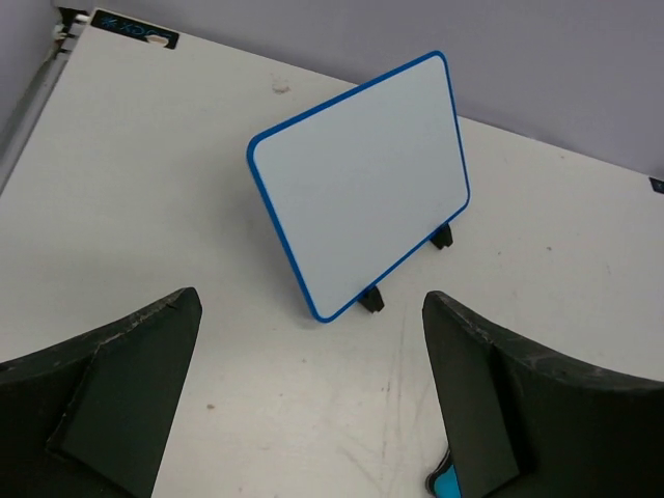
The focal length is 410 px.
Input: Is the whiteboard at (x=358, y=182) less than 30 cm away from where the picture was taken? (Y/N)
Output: N.
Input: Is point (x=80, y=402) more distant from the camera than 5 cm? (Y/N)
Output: Y.
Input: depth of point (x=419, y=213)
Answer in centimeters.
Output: 51.1
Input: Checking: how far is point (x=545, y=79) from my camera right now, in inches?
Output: 24.2
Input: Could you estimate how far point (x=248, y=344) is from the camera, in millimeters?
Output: 436
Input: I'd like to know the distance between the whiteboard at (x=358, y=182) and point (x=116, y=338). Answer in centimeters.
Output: 36.8
